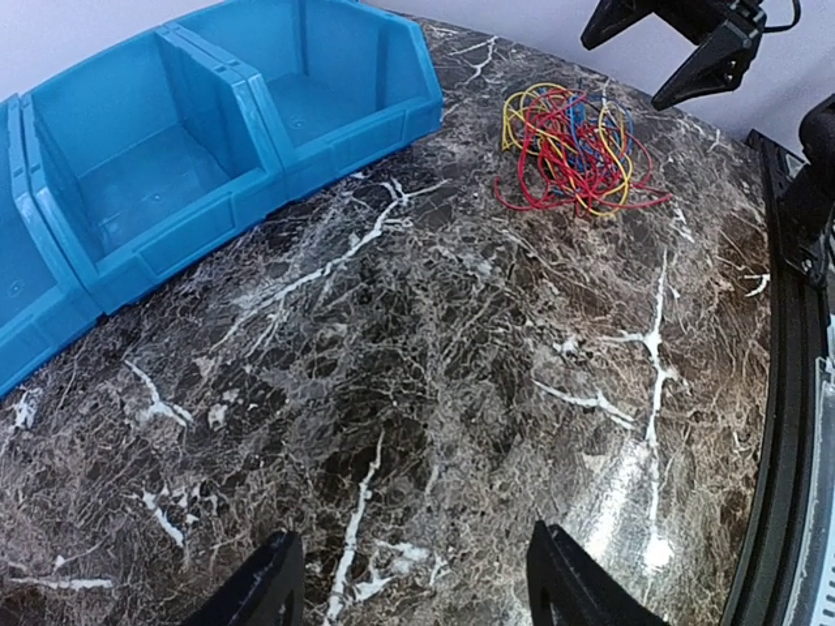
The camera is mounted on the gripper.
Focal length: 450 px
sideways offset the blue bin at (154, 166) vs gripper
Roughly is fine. Left 24 cm
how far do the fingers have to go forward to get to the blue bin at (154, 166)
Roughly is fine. 32 cm
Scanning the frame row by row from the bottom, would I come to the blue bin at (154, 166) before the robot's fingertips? No
